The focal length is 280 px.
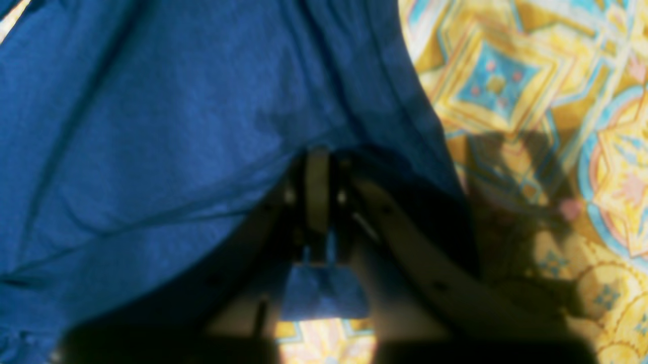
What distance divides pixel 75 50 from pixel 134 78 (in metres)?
0.060

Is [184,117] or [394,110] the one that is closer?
[394,110]

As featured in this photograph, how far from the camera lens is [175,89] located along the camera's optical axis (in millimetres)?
184

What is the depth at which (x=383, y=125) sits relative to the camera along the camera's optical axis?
0.462 feet

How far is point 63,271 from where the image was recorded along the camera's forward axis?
202 mm

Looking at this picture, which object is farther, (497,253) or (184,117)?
(184,117)

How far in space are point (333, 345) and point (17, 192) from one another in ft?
0.832

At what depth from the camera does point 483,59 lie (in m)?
0.138

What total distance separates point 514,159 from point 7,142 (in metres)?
0.333

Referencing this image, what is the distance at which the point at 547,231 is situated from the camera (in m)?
0.132

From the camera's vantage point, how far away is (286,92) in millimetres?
158

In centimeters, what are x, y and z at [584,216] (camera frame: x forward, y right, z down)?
(12.7, 12.0, 1.6)

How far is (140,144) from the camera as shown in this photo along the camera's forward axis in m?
0.188

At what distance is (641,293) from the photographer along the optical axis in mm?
122

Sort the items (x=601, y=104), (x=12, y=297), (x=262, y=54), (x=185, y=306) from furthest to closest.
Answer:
(x=12, y=297), (x=262, y=54), (x=601, y=104), (x=185, y=306)

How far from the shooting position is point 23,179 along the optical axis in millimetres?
202

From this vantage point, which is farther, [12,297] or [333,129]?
[12,297]

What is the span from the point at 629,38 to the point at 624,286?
0.368 ft

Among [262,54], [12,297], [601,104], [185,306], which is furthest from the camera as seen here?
[12,297]

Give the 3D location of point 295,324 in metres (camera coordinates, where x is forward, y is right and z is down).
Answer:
(0.173, -0.018, 0.089)

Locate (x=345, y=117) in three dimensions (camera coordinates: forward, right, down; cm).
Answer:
(14.7, 1.1, -3.5)

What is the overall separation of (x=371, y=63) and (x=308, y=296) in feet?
0.432

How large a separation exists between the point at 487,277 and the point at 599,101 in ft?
0.317
